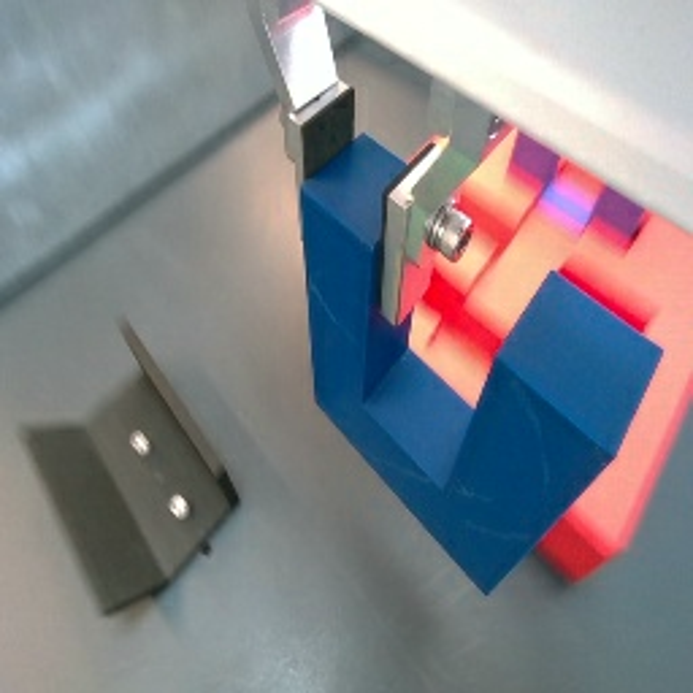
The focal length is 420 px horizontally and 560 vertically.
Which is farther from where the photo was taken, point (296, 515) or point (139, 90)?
point (139, 90)

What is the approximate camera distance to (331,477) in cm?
29.8

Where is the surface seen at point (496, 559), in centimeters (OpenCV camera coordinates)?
(5.8, 5.8, 15.3)

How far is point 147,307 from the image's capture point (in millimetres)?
372

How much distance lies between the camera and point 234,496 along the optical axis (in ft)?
0.922

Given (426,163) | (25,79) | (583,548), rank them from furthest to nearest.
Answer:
1. (25,79)
2. (583,548)
3. (426,163)

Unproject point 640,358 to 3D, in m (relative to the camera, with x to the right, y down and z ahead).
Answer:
(0.074, 0.002, 0.102)

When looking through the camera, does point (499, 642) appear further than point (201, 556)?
No

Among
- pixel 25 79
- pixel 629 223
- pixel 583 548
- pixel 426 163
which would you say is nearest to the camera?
pixel 426 163

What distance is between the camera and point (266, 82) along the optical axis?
1.623 feet

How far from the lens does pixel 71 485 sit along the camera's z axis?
27.1cm

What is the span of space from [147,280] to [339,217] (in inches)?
12.34

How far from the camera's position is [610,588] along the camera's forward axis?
259mm

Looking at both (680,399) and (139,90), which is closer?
(680,399)

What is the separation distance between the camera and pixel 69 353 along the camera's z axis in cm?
35.2

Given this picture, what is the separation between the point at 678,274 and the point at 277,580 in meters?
0.318

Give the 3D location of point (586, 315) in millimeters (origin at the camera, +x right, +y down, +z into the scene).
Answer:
(64, -6, 108)

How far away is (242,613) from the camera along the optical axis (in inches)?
10.28

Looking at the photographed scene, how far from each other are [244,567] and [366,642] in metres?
0.085

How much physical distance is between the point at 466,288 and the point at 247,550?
0.665 ft

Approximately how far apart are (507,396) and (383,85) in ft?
1.546

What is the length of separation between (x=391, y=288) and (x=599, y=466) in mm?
66

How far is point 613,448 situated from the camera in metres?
0.091
